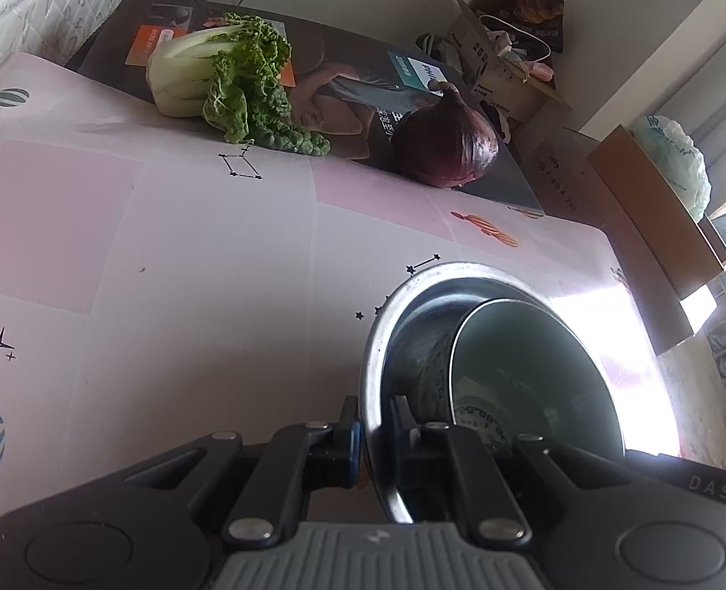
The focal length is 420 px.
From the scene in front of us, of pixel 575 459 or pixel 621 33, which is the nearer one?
pixel 575 459

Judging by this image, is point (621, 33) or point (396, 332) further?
point (621, 33)

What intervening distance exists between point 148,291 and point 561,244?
14.60 inches

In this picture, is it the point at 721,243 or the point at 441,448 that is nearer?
the point at 441,448

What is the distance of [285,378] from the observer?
0.189 meters

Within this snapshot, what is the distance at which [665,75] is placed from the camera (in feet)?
3.175

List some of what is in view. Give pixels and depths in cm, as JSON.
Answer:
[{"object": "dark box", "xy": [350, 84], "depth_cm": 46.8}, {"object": "steel basin", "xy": [373, 369], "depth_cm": 13.3}]

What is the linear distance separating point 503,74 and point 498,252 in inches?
47.32

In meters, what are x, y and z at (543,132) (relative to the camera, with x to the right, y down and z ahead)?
(0.632, -0.579, 1.321)

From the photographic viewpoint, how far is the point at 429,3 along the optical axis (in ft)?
4.300

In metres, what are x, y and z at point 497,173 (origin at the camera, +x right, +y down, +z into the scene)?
(0.167, -0.153, 0.497)

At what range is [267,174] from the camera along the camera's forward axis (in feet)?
0.833

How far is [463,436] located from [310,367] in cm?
11.4

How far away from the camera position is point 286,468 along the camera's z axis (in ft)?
0.256

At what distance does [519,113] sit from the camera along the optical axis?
134.3cm

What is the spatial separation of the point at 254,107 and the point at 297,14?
138.3 cm

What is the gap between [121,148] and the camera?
0.217 metres

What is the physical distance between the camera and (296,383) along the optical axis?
0.190m
